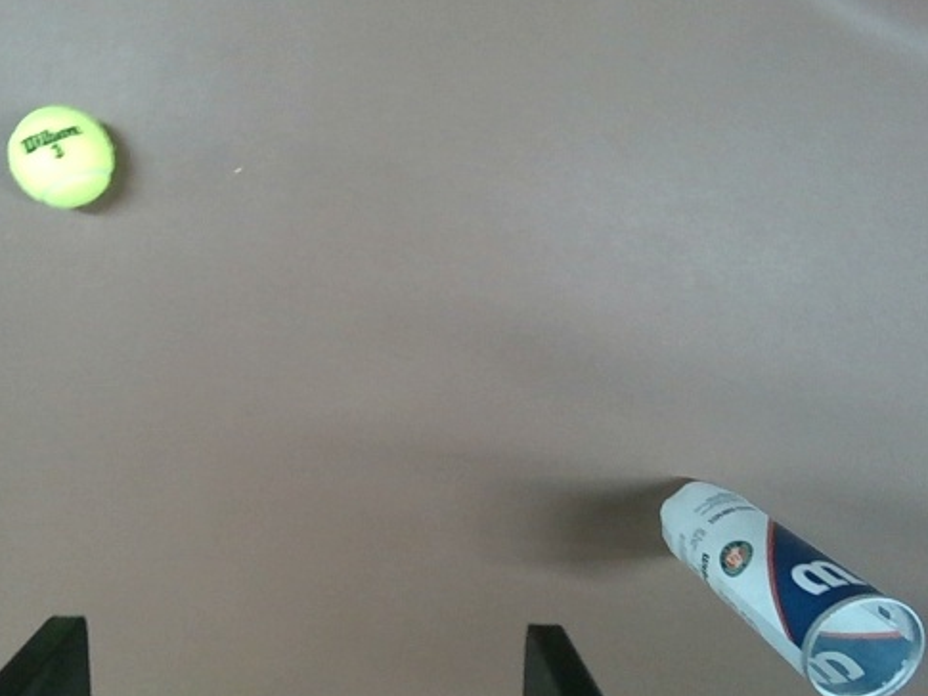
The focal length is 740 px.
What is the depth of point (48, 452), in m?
0.609
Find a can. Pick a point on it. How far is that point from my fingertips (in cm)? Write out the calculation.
Where the fingertips would meet: pixel (307, 665), depth ≈ 16.4 cm
Can: pixel (848, 635), depth ≈ 47.1 cm
Ahead = object depth − fingertip depth = 47.1 − 16.4 = 30.7 cm
Right of the fingertips ≈ 32.7 cm
Down from the fingertips ≈ 9.9 cm
Total distance = √(ahead² + right² + down²) = √(30.7² + 32.7² + 9.9²) = 45.9 cm
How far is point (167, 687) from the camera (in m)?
0.668
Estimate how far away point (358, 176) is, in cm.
57.4
